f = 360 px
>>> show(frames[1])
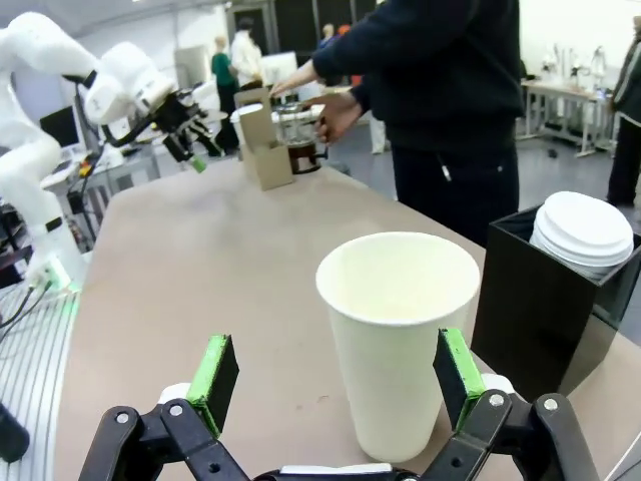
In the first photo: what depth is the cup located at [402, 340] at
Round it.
Around 17 centimeters
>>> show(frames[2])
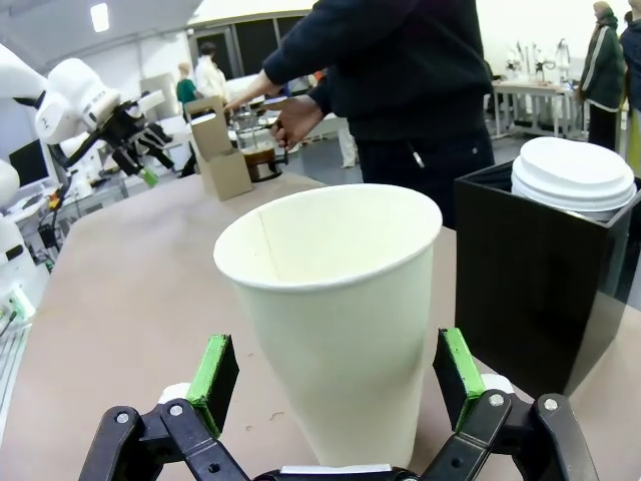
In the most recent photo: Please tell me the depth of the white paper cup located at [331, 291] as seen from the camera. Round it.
Around 11 centimeters
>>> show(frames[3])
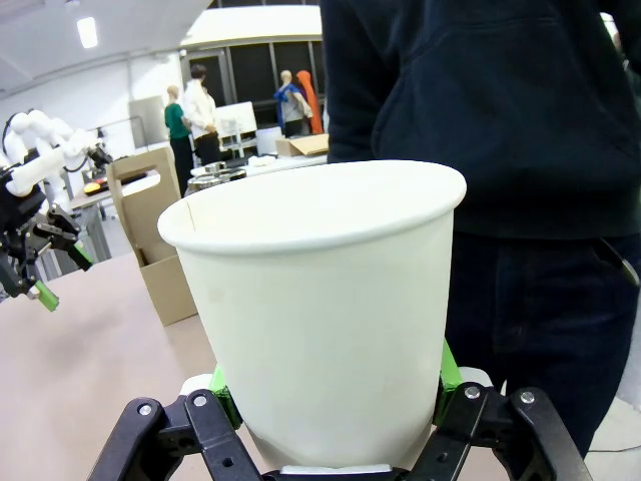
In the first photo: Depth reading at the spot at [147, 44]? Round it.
Around 506 centimeters
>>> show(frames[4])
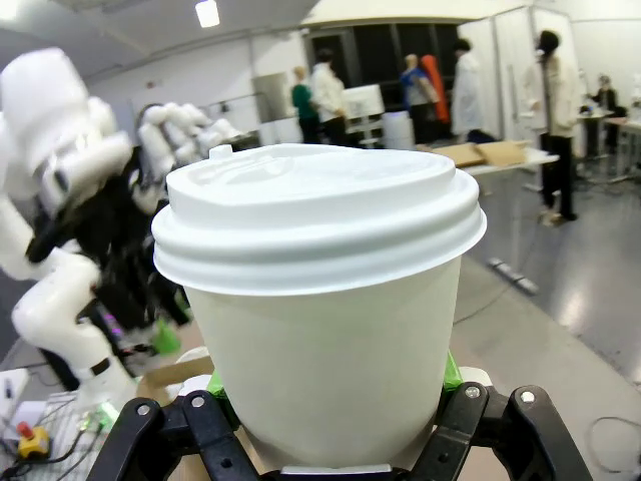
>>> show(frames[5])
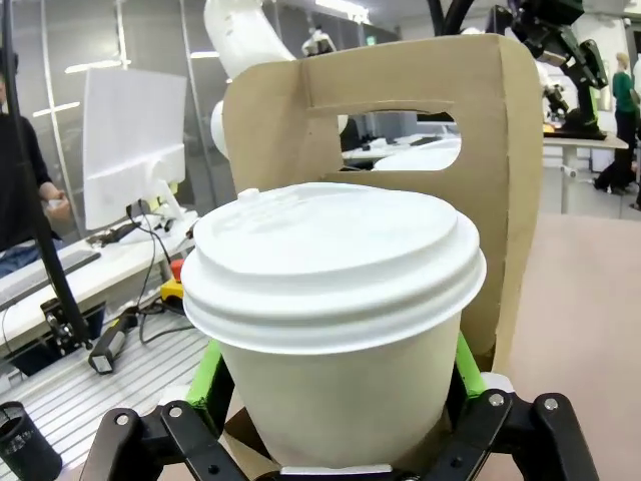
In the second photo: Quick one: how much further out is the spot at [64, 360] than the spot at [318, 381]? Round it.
Around 22 centimeters
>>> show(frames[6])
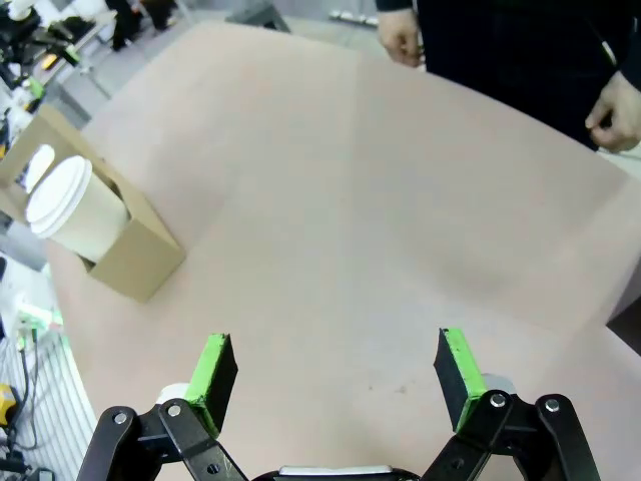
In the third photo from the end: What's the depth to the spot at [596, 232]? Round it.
Around 255 centimeters
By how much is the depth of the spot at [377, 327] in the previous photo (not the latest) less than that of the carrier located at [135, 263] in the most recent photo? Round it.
30 centimeters
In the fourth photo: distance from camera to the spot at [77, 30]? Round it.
Around 256 centimeters
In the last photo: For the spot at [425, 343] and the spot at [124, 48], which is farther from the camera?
The spot at [124, 48]
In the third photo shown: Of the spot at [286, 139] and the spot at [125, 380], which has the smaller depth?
The spot at [125, 380]
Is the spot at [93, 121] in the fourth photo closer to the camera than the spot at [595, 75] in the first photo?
Yes
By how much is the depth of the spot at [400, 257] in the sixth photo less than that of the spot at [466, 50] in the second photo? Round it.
21 centimeters
